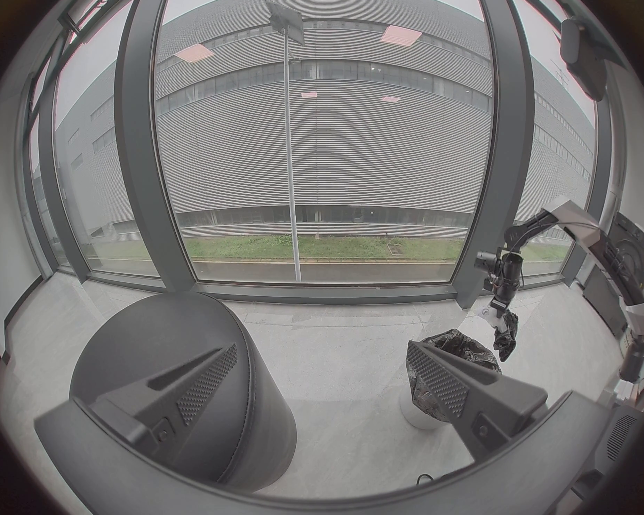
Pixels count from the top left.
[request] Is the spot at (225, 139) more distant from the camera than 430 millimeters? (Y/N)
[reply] Y
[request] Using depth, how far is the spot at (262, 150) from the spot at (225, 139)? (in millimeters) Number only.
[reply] 155
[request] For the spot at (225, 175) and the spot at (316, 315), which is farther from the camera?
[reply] spot at (316, 315)
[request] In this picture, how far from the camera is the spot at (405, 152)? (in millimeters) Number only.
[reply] 557
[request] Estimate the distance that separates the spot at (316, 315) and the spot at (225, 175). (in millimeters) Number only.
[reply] 691
